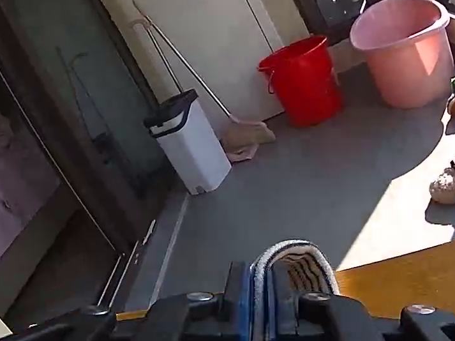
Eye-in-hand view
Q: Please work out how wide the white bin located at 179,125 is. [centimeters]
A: 22.5 cm
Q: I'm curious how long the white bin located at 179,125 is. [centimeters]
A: 41.6 cm
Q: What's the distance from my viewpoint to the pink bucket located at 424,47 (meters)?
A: 1.664 m
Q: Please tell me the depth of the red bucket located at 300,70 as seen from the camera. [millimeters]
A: 2002 mm
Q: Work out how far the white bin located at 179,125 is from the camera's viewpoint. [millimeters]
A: 1860 mm
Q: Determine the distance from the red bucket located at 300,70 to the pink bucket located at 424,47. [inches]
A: 21.9 in
